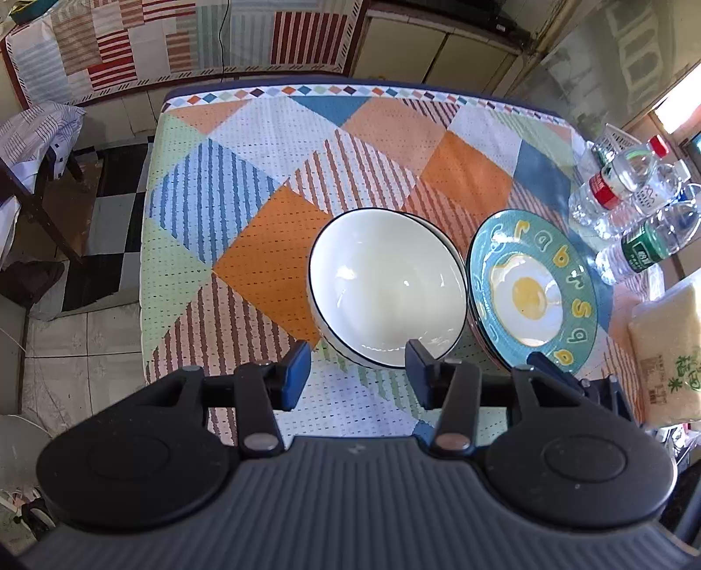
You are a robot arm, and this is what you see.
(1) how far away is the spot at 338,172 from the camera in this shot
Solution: 36.9 centimeters
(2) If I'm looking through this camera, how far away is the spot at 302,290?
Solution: 30.7 centimeters
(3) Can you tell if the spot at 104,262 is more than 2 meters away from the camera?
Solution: no
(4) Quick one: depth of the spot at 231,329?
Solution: 27.8 centimeters
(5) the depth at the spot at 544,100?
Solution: 136.0 centimeters
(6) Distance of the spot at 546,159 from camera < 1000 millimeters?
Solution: yes
